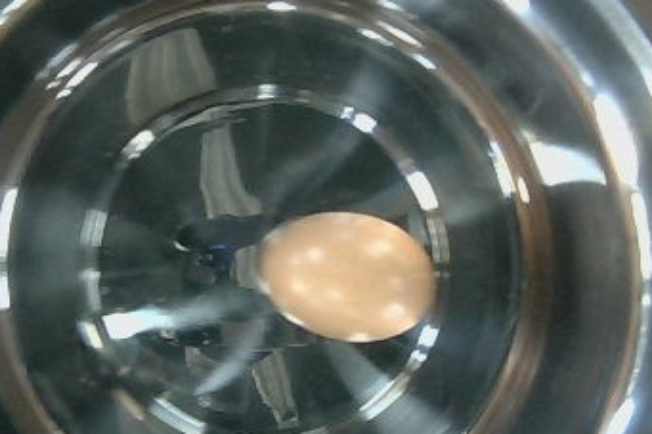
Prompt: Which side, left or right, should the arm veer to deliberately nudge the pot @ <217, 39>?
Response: left

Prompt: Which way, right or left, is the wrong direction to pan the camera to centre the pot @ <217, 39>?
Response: right

